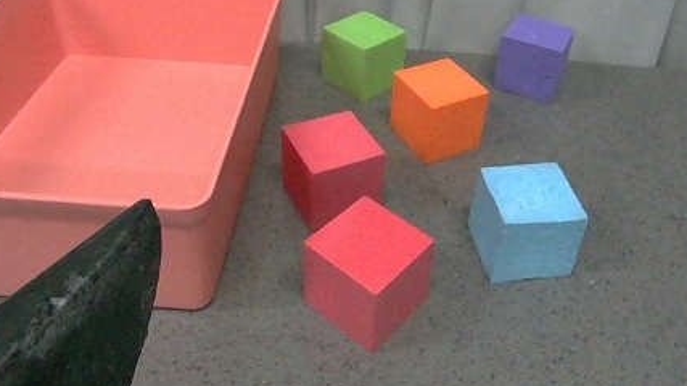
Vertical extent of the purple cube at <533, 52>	6.5 centimetres
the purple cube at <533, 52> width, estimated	6.6 centimetres
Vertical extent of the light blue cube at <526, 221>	5.9 centimetres
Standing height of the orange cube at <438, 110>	6.2 centimetres
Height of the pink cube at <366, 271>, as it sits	5.9 centimetres
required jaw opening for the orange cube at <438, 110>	8.9 centimetres
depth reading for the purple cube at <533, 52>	63.3 centimetres
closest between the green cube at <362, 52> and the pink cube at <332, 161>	the pink cube
